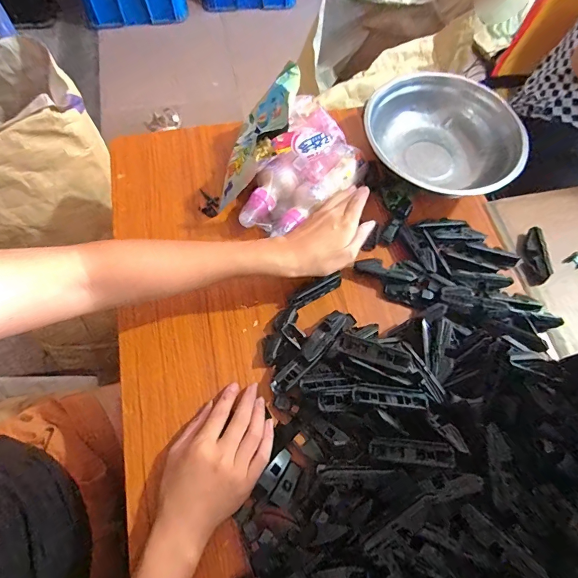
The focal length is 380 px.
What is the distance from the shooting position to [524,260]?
0.488 metres

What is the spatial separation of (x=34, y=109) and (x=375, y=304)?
0.581 metres

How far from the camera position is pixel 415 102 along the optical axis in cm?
53.4

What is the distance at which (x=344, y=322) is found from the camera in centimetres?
43.4

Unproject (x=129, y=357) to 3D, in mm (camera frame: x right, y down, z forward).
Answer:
(-175, 75, 419)

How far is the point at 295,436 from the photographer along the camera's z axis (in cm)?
38.3

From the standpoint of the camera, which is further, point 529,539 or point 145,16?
point 145,16

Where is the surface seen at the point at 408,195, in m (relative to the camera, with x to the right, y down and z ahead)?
(0.161, -0.126, 0.514)

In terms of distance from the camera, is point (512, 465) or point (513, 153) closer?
point (512, 465)

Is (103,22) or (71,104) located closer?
(71,104)

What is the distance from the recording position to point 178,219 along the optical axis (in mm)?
503

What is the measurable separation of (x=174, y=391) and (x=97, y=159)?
467 mm

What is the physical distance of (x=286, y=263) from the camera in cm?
38.9

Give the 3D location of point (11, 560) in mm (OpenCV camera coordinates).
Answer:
(-228, 223, 313)

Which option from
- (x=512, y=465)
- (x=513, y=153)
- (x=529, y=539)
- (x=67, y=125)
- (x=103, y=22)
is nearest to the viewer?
(x=529, y=539)

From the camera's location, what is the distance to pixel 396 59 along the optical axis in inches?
25.37

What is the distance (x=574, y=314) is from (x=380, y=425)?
300mm

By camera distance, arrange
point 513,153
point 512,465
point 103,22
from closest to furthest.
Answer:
point 512,465
point 513,153
point 103,22

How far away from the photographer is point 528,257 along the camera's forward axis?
0.487 metres

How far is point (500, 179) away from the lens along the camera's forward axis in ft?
1.512

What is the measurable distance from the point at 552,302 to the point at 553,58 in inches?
23.10

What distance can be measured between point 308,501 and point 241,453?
0.251 ft

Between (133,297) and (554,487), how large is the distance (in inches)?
15.76
